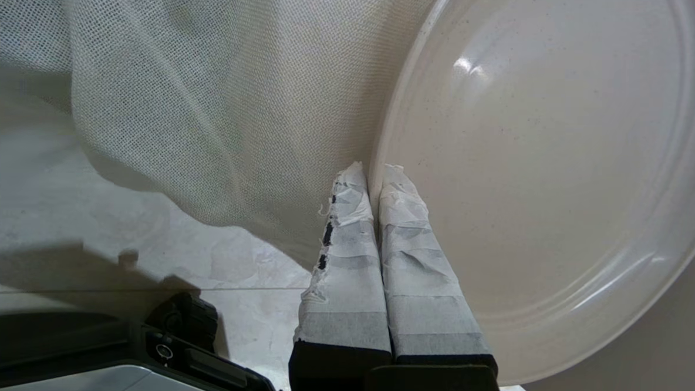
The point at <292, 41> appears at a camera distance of 12 cm.
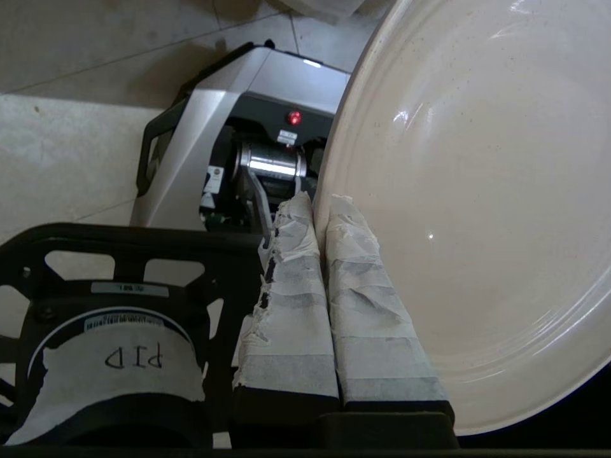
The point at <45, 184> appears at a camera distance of 100 cm.
